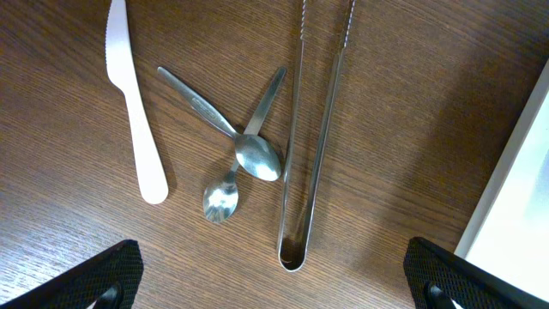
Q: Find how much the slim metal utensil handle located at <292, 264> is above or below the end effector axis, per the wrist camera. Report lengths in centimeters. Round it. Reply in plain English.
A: 11 cm down in the wrist view.
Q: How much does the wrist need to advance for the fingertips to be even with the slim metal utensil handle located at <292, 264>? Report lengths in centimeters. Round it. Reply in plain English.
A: About 10 cm along the axis.
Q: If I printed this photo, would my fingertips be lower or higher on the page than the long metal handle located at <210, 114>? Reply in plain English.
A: The fingertips are lower in the photo.
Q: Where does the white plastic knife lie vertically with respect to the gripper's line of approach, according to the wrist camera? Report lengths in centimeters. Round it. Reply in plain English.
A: Offset is 4 cm up.
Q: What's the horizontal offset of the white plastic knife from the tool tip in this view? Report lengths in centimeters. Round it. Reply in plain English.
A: Close to 13 cm left.
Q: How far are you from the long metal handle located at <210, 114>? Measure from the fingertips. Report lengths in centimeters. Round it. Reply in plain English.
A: Close to 16 cm.
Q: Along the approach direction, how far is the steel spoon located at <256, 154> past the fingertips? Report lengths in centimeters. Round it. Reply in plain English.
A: That'd be 13 cm.
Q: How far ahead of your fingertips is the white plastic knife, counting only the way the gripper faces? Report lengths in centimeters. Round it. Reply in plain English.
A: 16 cm in the pointing direction.
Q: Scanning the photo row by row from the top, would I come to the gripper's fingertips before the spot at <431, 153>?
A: No.
